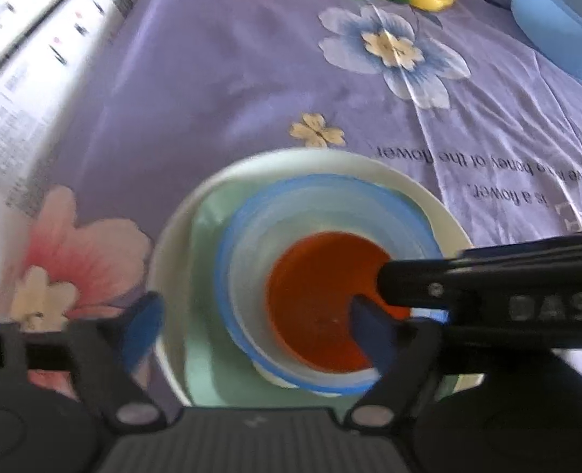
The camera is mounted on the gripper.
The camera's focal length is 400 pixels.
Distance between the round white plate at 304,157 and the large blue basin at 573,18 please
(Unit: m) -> Approximately 0.440 m.
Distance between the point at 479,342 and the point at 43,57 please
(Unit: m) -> Approximately 0.352 m.
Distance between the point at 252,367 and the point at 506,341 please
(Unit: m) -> Approximately 0.135 m.
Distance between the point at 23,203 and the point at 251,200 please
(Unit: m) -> Approximately 0.177 m.
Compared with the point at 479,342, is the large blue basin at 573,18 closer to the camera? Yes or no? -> No.
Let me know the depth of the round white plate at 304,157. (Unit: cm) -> Approximately 24.7 cm.
